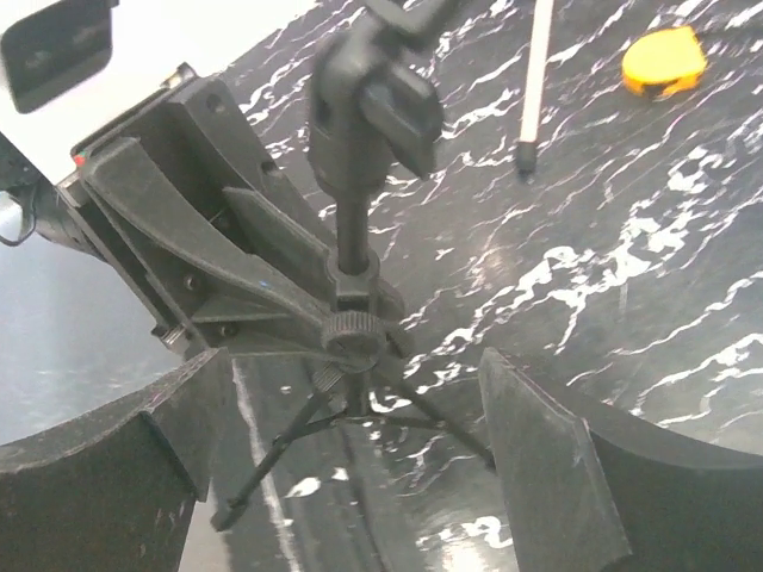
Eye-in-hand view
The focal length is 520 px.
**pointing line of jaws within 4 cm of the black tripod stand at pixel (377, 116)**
no

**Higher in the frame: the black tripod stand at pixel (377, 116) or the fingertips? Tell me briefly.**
The black tripod stand at pixel (377, 116) is higher in the frame.

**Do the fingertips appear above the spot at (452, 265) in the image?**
No.

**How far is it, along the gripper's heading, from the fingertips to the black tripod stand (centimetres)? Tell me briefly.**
1.9 cm forward.

